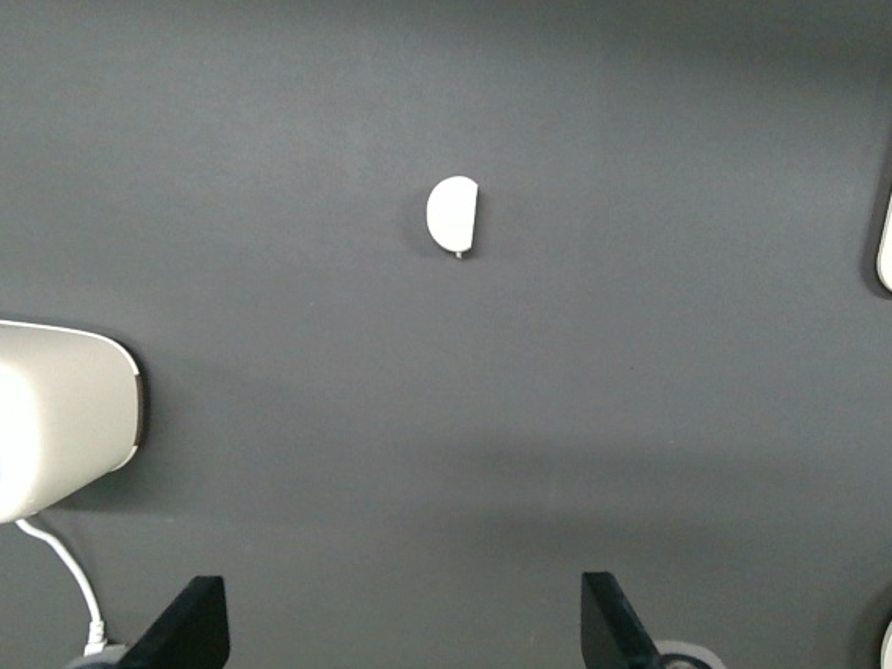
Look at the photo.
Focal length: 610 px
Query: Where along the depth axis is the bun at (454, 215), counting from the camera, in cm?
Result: about 52.8 centimeters
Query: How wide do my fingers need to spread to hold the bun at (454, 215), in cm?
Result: about 4.4 centimeters
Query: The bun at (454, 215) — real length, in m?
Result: about 0.064 meters
